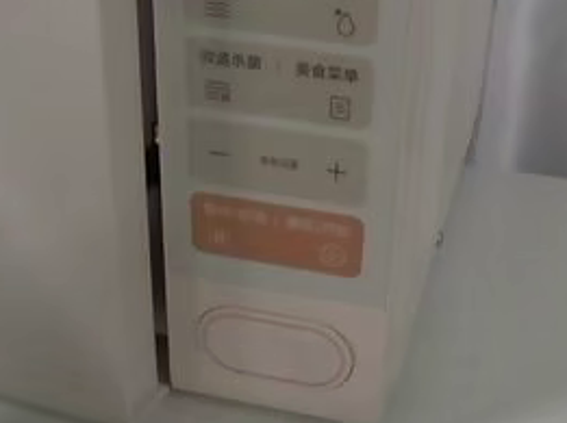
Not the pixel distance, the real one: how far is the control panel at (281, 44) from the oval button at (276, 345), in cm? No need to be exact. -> About 11 cm.
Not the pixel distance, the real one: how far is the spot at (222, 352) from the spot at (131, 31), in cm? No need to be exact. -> About 12 cm.
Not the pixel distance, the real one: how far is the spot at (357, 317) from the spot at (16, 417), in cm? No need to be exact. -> About 14 cm.
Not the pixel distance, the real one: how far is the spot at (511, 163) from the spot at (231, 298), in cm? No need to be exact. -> About 37 cm.
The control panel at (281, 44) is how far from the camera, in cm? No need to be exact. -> About 25 cm.
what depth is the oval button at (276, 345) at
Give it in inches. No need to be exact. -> About 12 in.
